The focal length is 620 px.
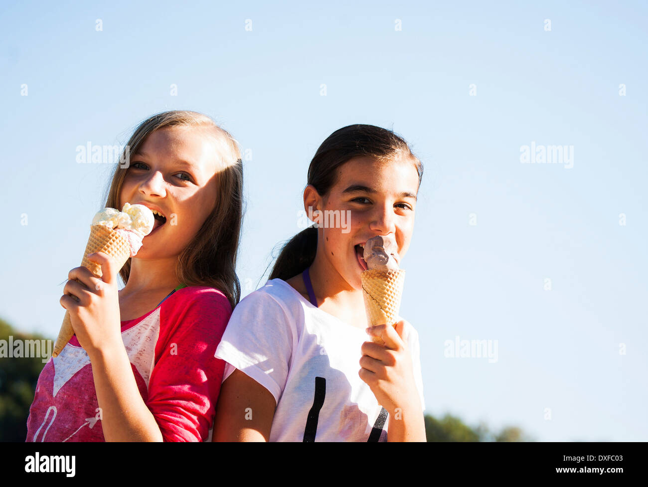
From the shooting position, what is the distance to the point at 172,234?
13.2 feet

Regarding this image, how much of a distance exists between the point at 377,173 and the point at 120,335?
6.30 ft

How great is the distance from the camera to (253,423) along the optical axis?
11.0ft

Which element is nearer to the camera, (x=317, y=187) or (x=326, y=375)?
(x=326, y=375)

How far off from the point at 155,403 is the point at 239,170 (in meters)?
1.94

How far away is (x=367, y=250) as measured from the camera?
386cm

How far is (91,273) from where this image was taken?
3.26 meters

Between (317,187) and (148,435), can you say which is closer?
(148,435)

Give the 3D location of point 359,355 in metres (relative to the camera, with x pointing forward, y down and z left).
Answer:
(3.92, 0.71, -0.22)

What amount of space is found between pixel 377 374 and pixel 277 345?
63cm

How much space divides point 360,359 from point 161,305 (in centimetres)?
128

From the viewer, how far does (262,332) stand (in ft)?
11.9

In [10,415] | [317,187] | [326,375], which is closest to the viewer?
[326,375]

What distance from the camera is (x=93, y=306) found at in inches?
124

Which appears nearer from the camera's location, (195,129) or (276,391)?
(276,391)

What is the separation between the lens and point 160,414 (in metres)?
3.25

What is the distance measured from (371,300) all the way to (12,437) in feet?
74.1

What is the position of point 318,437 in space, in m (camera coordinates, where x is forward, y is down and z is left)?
(3.49, 1.10, 0.03)

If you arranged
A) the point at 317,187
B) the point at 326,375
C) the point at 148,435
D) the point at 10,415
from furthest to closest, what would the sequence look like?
the point at 10,415 > the point at 317,187 > the point at 326,375 > the point at 148,435

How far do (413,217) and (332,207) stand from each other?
56 cm

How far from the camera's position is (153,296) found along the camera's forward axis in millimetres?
4027

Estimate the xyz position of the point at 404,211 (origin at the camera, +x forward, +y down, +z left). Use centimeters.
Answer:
(416, -22, -54)

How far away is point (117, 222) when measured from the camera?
12.2 ft
